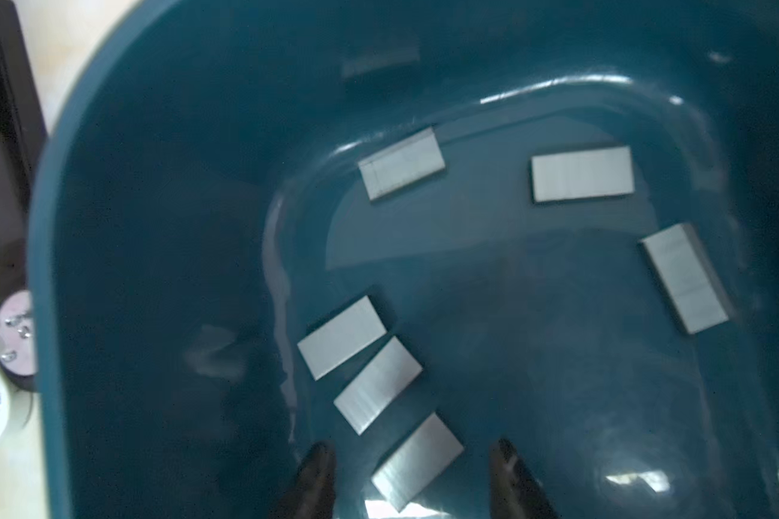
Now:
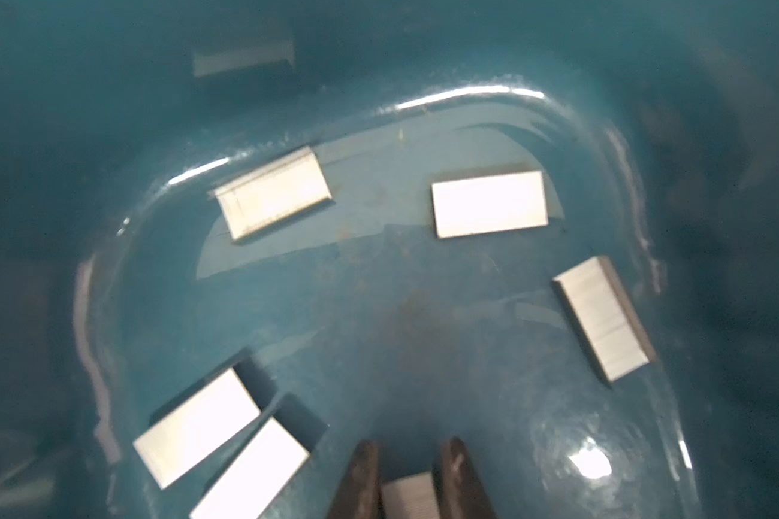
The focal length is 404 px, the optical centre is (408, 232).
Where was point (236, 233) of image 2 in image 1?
[372, 195]
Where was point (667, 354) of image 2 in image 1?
[747, 314]
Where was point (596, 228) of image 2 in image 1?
[680, 197]
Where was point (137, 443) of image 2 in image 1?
[299, 345]
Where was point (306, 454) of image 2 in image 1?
[420, 368]
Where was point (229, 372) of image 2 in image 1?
[364, 299]
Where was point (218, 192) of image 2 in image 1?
[360, 163]
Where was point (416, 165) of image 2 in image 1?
[518, 142]
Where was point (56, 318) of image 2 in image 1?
[251, 250]
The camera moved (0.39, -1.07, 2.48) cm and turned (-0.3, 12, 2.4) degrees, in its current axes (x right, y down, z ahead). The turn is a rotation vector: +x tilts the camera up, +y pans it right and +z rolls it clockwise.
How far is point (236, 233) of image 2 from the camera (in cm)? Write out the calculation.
Match in image 1: (372, 195)
Lens distortion: small
Corrected for the turn = (372, 195) rotated by (0.3, -12, -2.4) degrees = (282, 195)
Parallax in x = 282 - 236 = 46 px
Pixels from centre = 282 - 408 = -126 px
Depth = (focal length · move right - pixels from centre · move ahead) / parallax = (404 · 0.39 - (-126) · 2.48) / 46 = (157.56 - (-312.48)) / 46 = 470.04 / 46 = 10.2 cm
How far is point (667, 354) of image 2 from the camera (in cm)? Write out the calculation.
Match in image 1: (747, 314)
Lens distortion: small, but non-square pixels can throw off triangulation
Estimated depth ≈ 9.3 cm
